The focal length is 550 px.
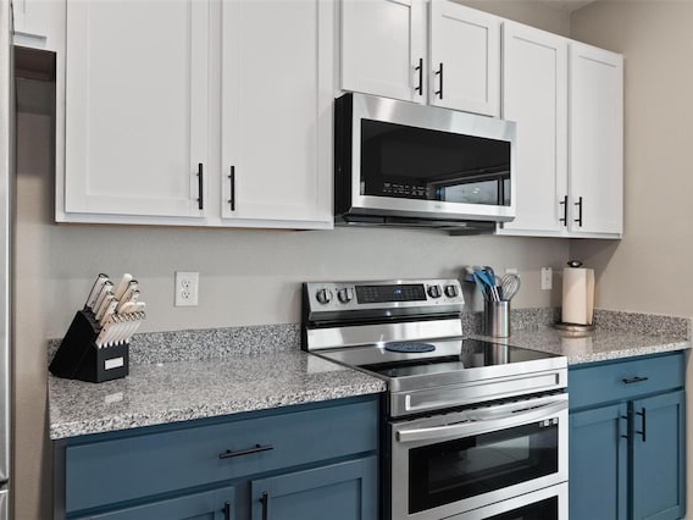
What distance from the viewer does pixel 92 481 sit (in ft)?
4.09

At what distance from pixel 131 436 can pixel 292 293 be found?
936 mm

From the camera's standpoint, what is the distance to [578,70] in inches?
98.4

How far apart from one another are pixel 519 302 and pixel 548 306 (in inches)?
8.0

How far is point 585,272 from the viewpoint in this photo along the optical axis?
2639mm

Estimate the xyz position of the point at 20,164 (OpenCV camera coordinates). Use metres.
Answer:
(-1.00, -0.29, 1.73)

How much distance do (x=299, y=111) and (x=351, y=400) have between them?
94 centimetres

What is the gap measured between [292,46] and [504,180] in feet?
3.13

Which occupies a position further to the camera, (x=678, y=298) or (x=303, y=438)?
(x=678, y=298)

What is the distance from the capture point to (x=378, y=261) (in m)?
2.34

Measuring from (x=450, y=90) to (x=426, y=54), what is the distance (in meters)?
0.17

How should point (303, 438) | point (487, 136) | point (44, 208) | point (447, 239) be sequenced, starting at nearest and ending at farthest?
point (303, 438), point (44, 208), point (487, 136), point (447, 239)

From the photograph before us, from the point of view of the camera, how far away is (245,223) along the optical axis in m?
1.77

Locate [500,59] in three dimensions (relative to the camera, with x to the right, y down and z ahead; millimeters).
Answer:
(634, -824, 2259)

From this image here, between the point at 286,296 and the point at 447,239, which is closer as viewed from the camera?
the point at 286,296

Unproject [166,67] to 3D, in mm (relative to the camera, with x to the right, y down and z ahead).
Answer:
(-529, -566, 1652)

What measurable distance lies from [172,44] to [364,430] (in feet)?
4.13

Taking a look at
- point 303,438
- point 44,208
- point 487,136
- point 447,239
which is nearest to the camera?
point 303,438

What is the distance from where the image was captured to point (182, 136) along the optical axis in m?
1.67

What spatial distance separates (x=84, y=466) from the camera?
1.24 meters

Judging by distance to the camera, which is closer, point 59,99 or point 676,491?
point 59,99

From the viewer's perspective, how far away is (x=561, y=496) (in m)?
1.93

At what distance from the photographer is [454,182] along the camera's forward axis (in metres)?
2.06
